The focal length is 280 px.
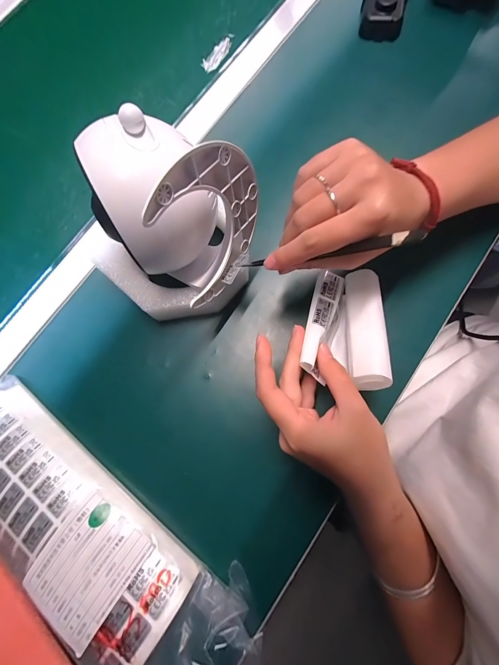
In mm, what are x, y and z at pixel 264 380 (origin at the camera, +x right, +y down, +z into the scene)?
(10, 34, 200)

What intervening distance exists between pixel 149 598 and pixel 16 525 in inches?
5.23

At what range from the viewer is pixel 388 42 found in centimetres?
36.3

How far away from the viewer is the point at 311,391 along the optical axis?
24.1 centimetres

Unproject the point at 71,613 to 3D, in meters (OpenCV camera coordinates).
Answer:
(-0.140, 0.221, 0.220)

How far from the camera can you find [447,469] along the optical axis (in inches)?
9.33

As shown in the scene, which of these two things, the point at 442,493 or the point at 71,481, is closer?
the point at 442,493

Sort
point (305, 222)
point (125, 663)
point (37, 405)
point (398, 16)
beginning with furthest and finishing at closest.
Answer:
point (398, 16) → point (37, 405) → point (125, 663) → point (305, 222)

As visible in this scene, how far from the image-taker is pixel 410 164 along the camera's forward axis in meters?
0.208

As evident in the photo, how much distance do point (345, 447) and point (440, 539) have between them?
10.5 cm

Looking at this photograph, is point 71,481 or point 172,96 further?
point 172,96

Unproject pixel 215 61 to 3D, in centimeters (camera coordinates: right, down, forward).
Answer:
(-4.7, -36.9, 38.1)

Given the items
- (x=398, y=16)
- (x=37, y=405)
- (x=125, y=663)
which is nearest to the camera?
(x=125, y=663)

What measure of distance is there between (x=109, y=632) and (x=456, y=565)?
259 millimetres

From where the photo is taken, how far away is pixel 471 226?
28.7 centimetres

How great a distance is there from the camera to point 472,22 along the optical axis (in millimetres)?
351

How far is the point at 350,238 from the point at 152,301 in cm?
18.3

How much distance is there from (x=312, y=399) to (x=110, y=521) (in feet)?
0.660

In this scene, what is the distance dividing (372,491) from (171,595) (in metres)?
0.179

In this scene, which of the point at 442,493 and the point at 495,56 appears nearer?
the point at 442,493

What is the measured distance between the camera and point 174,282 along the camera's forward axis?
271mm

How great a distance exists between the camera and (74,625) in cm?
21.8

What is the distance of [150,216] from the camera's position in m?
0.160
